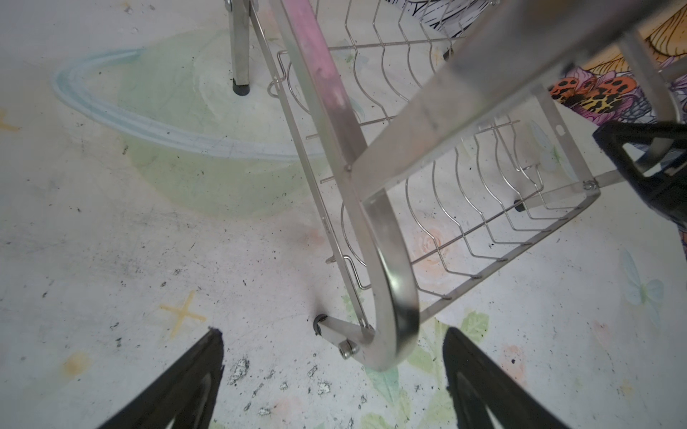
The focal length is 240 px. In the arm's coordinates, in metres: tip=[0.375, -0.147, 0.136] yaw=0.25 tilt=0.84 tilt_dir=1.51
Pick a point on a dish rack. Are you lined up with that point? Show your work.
Dish rack: pixel (394, 290)
Spot straight below the gripper: (285, 317)
Gap right in the image ≈ 0.019 m
Gap up in the image ≈ 0.019 m
Image right, in the arm's axes = (cos(yaw), sin(yaw)) = (cos(0.25), sin(0.25)) = (0.969, 0.247)
Image up, in the arm's axes = (-sin(yaw), cos(yaw)) = (-0.247, 0.969)
Move = gap right * image right + gap up * image up = 0.019 * (0.969, 0.247) + 0.019 * (-0.247, 0.969) = (0.014, 0.023) m
Target = tip + move = (0.375, -0.147) + (0.014, 0.023) = (0.389, -0.124) m
Length of the move = sqrt(0.014^2 + 0.023^2) = 0.027 m
Lined up (within 0.02 m)? 0.027 >= 0.02, so no
